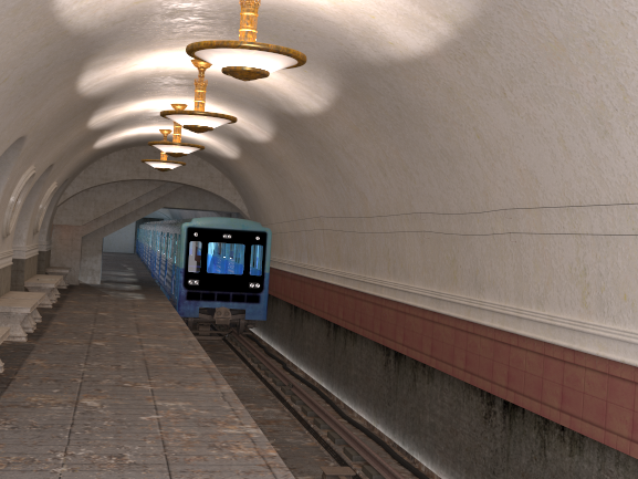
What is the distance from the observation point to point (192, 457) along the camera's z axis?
7717mm

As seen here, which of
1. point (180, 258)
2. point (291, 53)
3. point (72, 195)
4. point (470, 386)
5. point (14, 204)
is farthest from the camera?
point (72, 195)

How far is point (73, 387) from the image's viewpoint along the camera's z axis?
35.0 ft

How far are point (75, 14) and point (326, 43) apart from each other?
2.82m

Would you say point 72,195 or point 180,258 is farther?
point 72,195

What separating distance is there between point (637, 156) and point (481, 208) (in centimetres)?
333

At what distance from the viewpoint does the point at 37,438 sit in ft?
26.5

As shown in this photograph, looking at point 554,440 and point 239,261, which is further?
point 239,261

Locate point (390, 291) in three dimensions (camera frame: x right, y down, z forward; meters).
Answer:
(1.02, 0.74, 13.83)

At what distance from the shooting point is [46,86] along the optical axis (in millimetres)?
11074

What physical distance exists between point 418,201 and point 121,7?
460 cm

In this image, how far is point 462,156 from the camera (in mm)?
10012

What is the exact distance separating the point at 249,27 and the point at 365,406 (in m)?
8.43

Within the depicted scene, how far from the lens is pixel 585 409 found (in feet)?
26.3

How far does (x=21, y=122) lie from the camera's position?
11.8m

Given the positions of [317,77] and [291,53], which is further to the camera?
[317,77]

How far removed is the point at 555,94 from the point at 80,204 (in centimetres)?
2179

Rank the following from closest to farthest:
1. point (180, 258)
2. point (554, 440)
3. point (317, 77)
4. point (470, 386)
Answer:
point (554, 440) < point (470, 386) < point (317, 77) < point (180, 258)

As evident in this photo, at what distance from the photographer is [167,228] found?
2951 centimetres

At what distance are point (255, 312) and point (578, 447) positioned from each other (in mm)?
15775

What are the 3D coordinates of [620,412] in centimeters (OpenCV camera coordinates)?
(232, 133, 745)

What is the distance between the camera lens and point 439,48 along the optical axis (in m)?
8.55

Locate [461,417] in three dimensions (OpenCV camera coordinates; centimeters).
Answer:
(162, 203, 1110)
